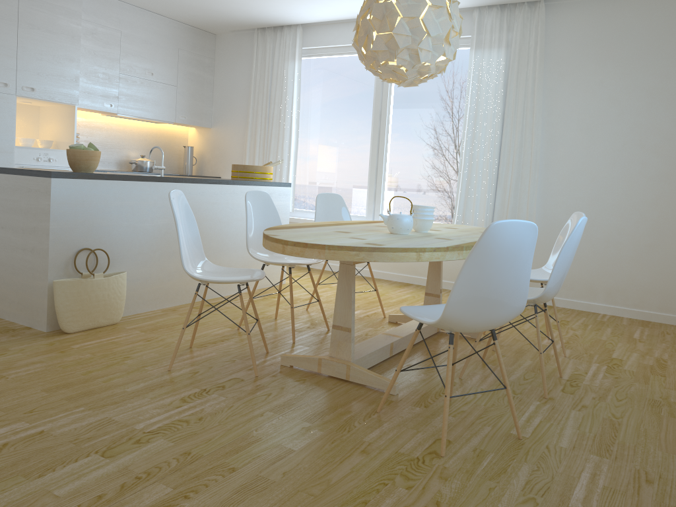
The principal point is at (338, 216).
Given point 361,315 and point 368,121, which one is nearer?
point 361,315

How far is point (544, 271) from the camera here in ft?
12.9

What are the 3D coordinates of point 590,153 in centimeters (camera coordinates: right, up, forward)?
(219, 55, 508)

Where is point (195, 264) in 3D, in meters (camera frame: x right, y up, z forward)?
(-0.77, -0.26, 3.16)

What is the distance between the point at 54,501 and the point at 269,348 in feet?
5.66

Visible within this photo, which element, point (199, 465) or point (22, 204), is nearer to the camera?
point (199, 465)

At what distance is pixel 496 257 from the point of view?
2.17 metres

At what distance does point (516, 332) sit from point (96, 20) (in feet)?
16.0

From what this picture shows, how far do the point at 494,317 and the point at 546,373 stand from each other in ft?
4.04

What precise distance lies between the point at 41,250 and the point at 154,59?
11.8 ft

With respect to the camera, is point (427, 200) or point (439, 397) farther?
point (427, 200)

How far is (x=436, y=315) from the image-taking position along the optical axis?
2.51 metres

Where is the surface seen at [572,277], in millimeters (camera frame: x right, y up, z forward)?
(2073, -540, 5176)

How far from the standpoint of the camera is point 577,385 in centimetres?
309

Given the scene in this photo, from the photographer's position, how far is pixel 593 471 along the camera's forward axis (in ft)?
7.02

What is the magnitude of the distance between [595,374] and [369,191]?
3.36 meters

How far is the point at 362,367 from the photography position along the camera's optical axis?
2.90 m

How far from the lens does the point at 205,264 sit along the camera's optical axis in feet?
10.7

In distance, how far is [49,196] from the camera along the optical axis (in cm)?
340

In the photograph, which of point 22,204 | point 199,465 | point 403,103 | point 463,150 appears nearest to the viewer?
point 199,465

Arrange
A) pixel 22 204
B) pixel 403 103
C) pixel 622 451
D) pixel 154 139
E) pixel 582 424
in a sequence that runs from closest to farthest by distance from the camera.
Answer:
pixel 622 451 → pixel 582 424 → pixel 22 204 → pixel 403 103 → pixel 154 139

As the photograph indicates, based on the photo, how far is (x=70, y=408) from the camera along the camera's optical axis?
2.40 m

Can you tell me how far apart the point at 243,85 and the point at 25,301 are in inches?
163
